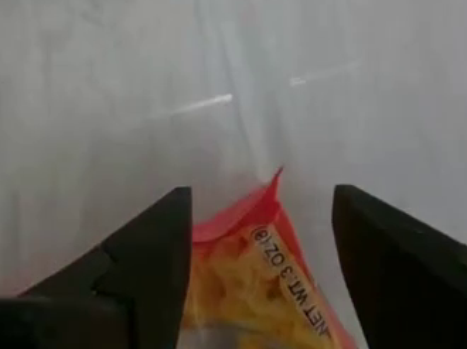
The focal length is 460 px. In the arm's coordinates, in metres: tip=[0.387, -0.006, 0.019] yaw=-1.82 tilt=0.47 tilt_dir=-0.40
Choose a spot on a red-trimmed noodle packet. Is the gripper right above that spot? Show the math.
Red-trimmed noodle packet: at (258, 293)
Where the gripper would land: (258, 200)
Offset right in the image: about -0.001 m
Offset up in the image: about -0.020 m
Image right, in the arm's axes = (cos(yaw), sin(yaw)) = (cos(-1.82), sin(-1.82)) = (-0.247, -0.969)
Image up, in the arm's axes = (-sin(yaw), cos(yaw)) = (0.969, -0.247)
Move = offset right * image right + offset up * image up = -0.001 * (-0.247, -0.969) + (-0.020) * (0.969, -0.247) = (-0.019, 0.006) m
Goal = tip + move = (0.387, -0.006) + (-0.019, 0.006) = (0.368, 0.000) m
Distance to move = sqrt((-0.019)^2 + 0.006^2) = 0.01992 m
Lined up (within 0.02 m)? 0.01992 < 0.02, so yes
